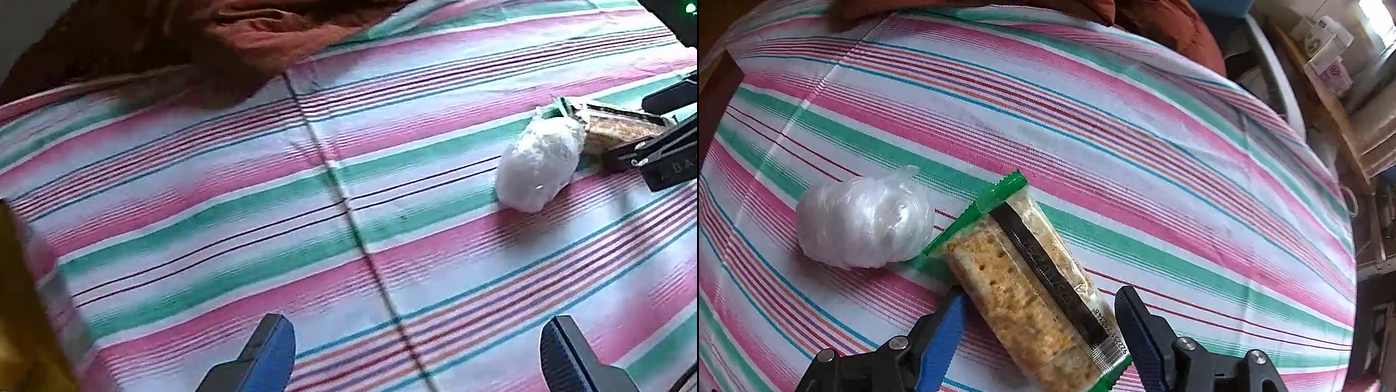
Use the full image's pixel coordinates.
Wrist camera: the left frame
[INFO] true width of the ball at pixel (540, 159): 39 millimeters.
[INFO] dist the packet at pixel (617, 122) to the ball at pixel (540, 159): 98 millimeters.
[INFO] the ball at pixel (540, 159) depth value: 249 millimeters.
